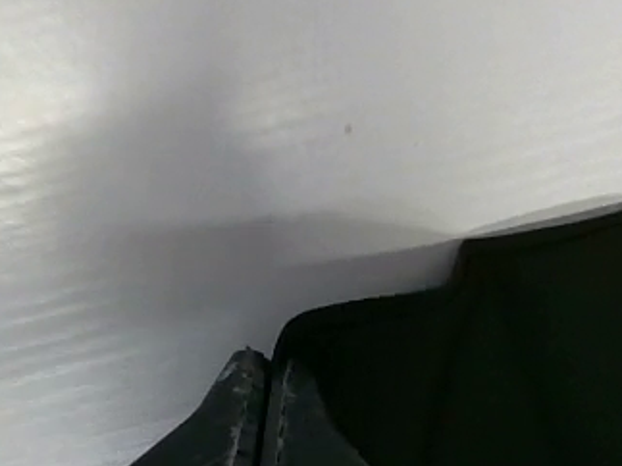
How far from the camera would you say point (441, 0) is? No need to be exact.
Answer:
about 168 mm
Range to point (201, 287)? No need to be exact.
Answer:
about 171 mm
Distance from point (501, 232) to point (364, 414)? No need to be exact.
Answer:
about 55 mm
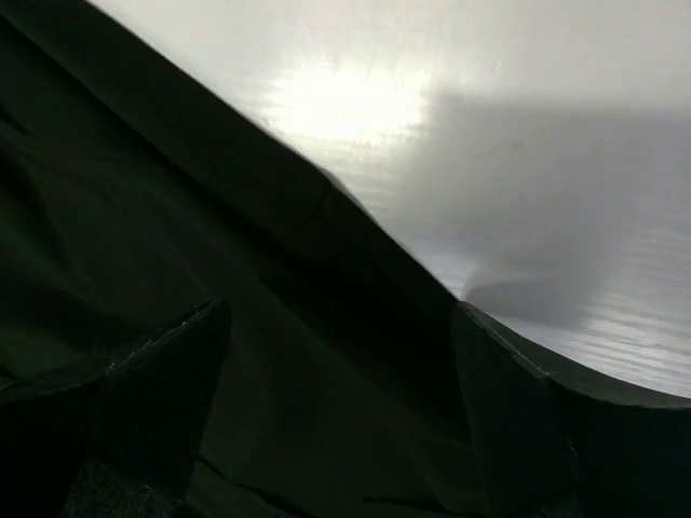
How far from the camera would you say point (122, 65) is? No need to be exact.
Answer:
about 169 mm
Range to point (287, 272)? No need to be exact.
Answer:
about 174 mm
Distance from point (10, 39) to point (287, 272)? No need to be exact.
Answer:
about 157 mm
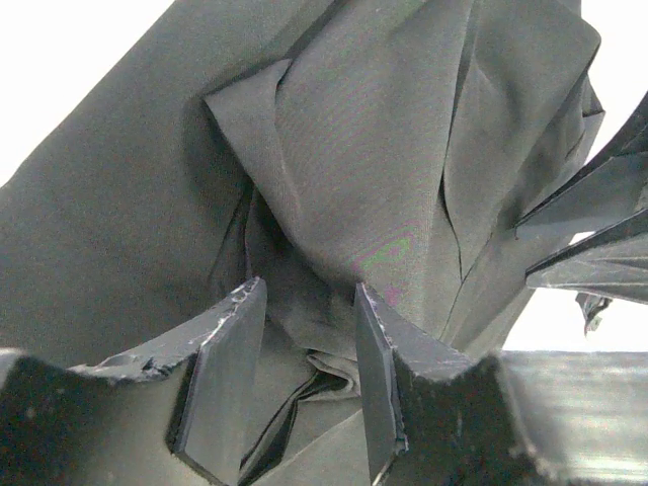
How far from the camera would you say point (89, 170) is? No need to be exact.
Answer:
about 122 mm
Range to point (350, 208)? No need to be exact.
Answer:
about 156 mm
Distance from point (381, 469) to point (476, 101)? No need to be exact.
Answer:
about 192 mm
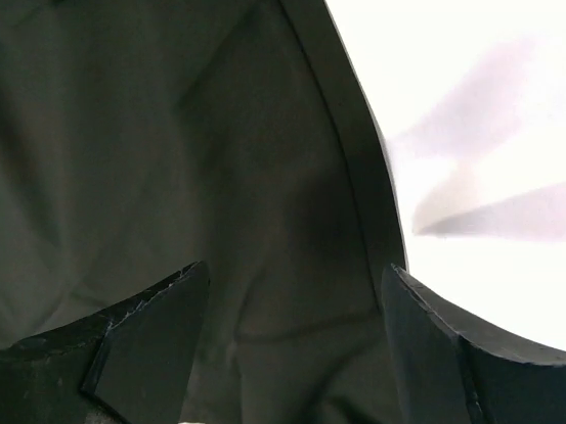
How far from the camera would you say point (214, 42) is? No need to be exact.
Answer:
about 172 mm
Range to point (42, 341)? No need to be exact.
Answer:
about 79 mm
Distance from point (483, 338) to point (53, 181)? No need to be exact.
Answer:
about 276 mm
